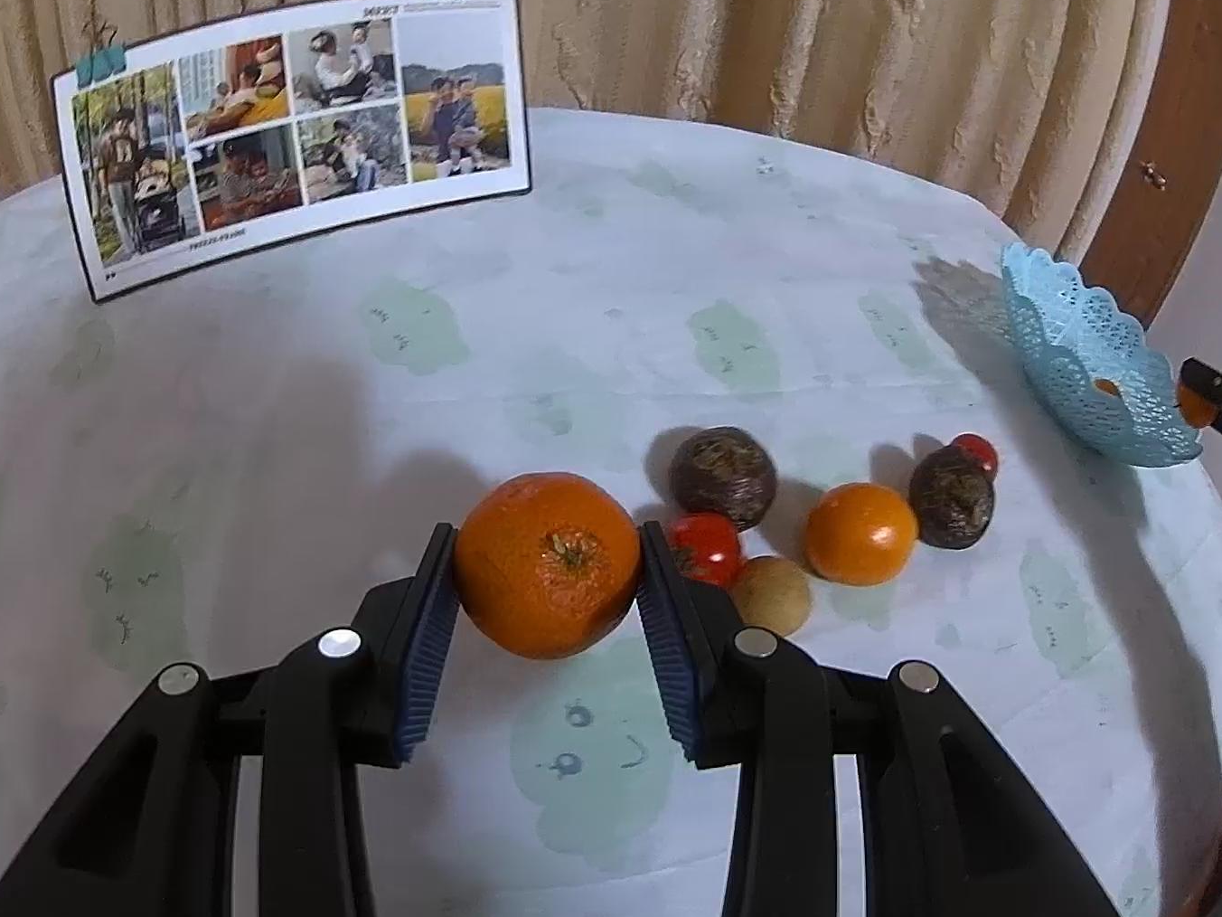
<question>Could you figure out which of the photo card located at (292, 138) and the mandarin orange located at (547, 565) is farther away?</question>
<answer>The photo card</answer>
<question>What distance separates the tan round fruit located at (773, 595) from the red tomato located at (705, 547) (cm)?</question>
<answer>2.6 cm</answer>
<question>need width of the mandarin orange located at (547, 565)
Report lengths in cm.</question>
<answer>3.7 cm</answer>
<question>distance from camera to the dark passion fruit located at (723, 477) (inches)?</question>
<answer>7.0 in</answer>
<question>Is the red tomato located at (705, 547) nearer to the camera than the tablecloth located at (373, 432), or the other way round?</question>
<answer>The red tomato</answer>
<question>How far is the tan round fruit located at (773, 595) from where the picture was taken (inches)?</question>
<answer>5.8 in</answer>
